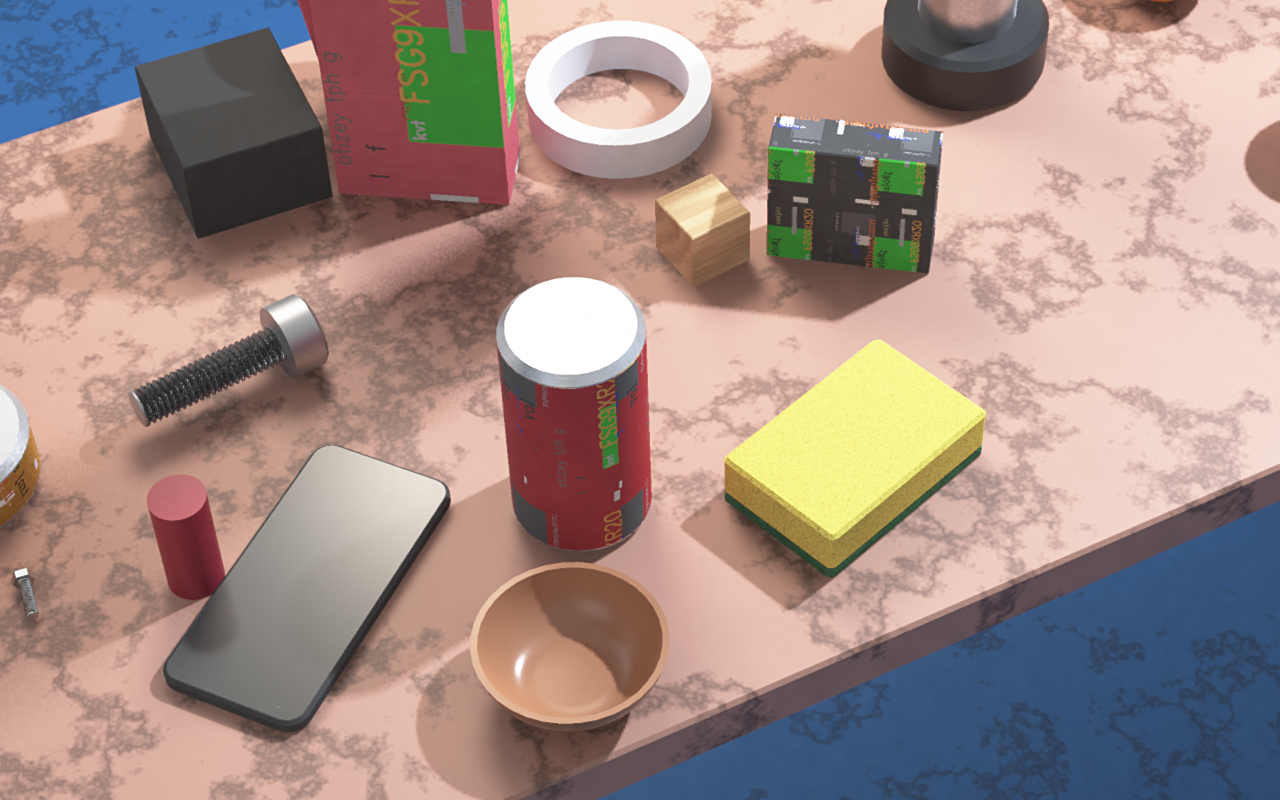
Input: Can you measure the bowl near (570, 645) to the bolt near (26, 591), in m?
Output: 0.25 metres.
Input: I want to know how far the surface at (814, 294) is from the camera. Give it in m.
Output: 1.32 metres.
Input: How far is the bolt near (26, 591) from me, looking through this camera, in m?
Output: 1.20 metres.
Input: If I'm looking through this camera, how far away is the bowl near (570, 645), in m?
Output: 1.18 metres.
